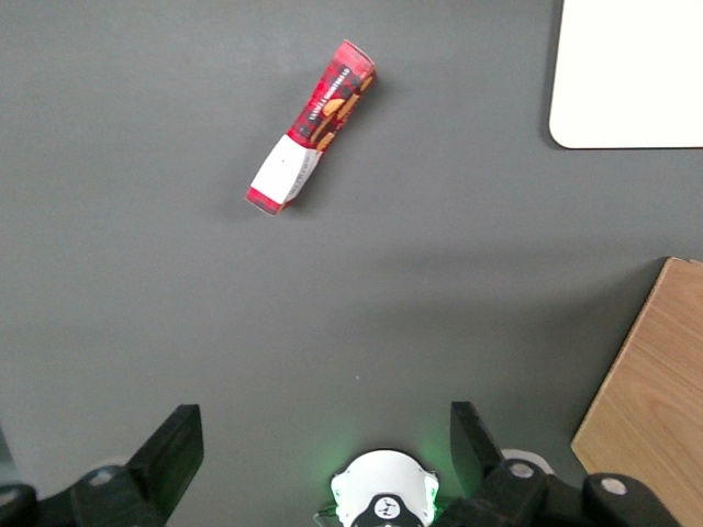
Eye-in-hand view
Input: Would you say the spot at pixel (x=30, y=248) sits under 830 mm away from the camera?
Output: yes
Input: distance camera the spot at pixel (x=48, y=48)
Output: around 540 mm
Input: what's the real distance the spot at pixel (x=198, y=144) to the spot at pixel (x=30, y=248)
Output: around 306 mm
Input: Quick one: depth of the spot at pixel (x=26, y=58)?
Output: around 545 mm
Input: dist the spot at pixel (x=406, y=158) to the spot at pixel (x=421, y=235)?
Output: around 109 mm
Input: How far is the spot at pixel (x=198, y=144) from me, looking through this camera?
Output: around 573 mm
